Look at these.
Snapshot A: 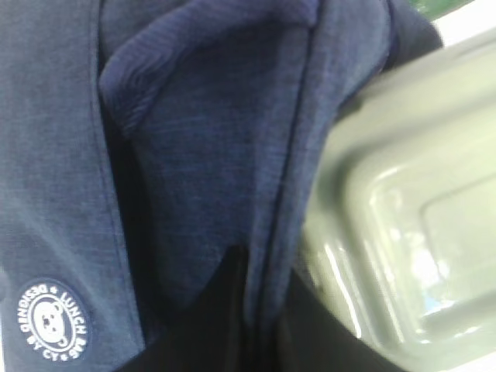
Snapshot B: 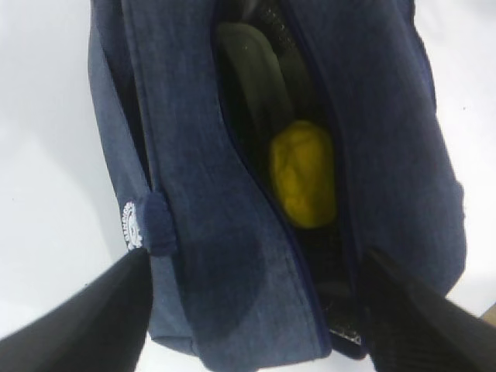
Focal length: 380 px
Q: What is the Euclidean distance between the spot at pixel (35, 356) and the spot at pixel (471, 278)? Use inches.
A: 16.5 inches
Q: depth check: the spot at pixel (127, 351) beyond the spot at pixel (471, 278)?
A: no
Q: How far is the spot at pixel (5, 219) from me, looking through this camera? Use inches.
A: 10.8 inches
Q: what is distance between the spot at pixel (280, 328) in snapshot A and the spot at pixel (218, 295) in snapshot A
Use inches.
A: 0.7 inches
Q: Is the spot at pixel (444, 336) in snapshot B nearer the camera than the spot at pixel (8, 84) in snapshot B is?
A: yes
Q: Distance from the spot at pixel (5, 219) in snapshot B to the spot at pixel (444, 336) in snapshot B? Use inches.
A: 11.4 inches
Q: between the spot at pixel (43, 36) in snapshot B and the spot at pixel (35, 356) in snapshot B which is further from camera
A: the spot at pixel (43, 36) in snapshot B
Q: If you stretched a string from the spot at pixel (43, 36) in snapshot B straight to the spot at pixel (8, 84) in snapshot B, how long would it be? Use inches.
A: 1.8 inches
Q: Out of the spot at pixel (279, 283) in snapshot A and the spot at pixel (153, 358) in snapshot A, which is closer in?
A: the spot at pixel (153, 358) in snapshot A
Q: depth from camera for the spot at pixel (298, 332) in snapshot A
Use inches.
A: 2.9 inches
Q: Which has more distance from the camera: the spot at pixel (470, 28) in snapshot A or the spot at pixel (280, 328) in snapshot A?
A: the spot at pixel (470, 28) in snapshot A
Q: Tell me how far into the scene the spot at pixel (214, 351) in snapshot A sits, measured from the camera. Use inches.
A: 2.6 inches
